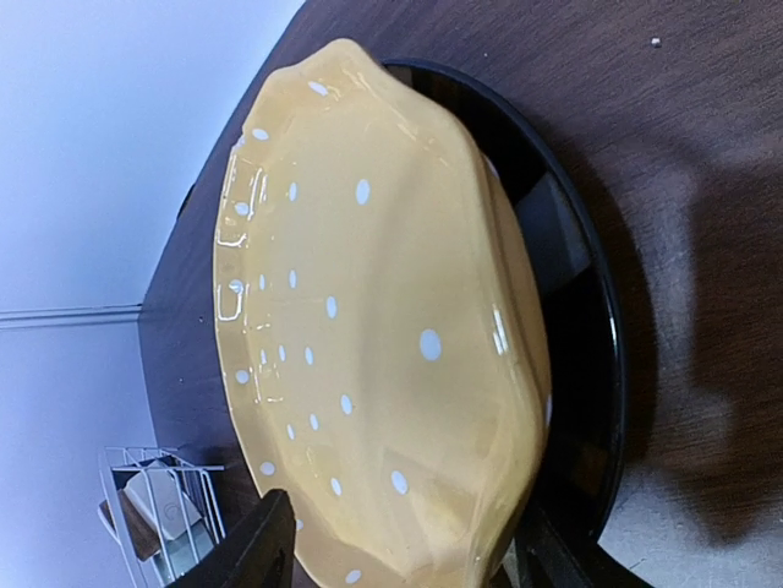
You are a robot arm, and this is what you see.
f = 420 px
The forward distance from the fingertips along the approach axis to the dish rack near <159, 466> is 16.5 centimetres.
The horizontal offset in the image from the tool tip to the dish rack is 22.4 centimetres to the left.
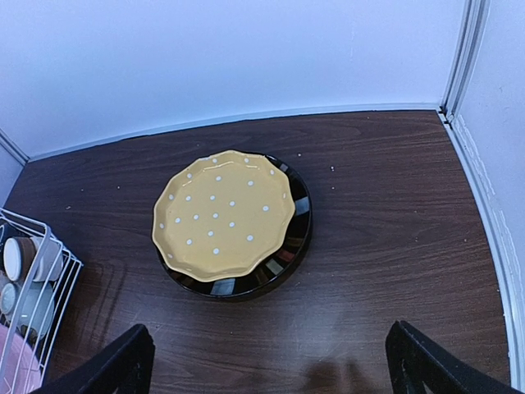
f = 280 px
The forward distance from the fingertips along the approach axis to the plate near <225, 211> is 26.9 centimetres.
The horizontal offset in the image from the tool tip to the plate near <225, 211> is 5.8 centimetres to the left.
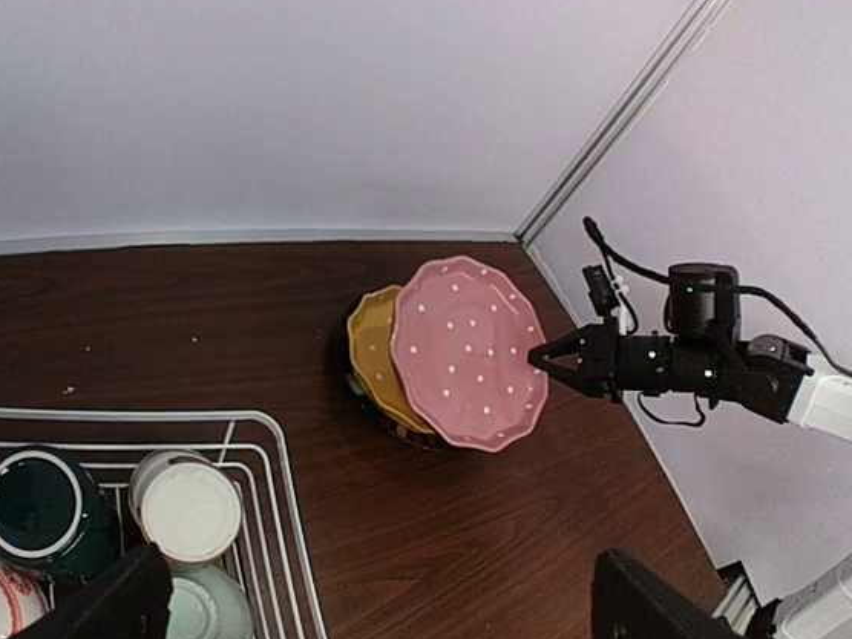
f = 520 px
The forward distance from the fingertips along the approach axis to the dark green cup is 11.2 centimetres.
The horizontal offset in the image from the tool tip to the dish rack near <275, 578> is 8.8 centimetres to the left.
